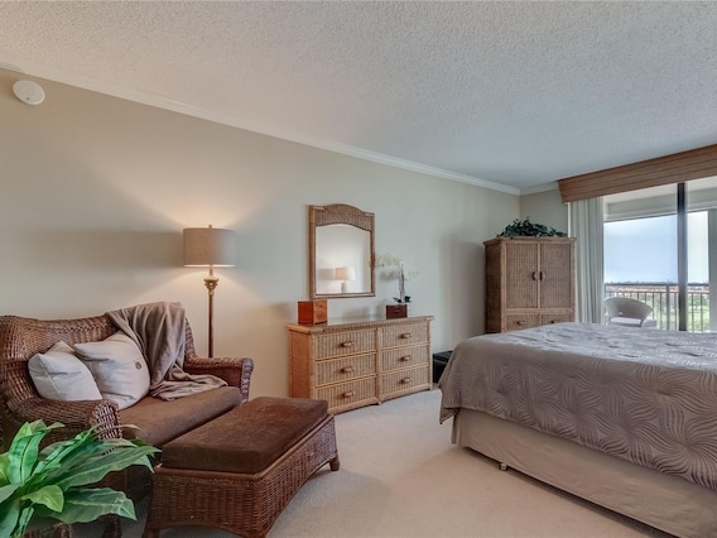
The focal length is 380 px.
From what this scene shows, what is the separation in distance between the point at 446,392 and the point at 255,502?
137 cm

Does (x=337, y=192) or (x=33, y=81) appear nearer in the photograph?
(x=33, y=81)

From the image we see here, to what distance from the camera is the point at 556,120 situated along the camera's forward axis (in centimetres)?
300

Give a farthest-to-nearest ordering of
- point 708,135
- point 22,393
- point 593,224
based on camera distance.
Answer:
point 593,224 → point 708,135 → point 22,393

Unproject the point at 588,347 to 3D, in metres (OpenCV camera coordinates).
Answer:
(1.34, 0.46, 2.16)

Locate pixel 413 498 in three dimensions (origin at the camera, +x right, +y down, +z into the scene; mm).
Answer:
(291, 1200, 1986)

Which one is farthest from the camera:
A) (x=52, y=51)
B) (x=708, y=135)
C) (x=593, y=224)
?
(x=593, y=224)

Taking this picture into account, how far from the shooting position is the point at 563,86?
8.06ft

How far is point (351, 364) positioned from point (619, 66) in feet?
9.27

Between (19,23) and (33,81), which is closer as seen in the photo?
(19,23)

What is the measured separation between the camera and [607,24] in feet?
6.07

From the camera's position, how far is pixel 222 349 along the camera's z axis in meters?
3.04

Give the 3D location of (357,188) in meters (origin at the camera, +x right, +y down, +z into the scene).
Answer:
(0.00, -0.81, 3.85)

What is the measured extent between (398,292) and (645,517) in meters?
2.76

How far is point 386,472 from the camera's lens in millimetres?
2254

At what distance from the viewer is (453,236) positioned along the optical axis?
466cm

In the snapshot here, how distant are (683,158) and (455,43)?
3236 millimetres

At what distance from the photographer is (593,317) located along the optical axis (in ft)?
15.1

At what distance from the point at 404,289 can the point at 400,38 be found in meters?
2.60

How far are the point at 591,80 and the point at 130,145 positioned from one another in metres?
3.09

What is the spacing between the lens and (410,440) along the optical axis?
2701 millimetres

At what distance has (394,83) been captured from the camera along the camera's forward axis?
247 centimetres

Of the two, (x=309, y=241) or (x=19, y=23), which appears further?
(x=309, y=241)
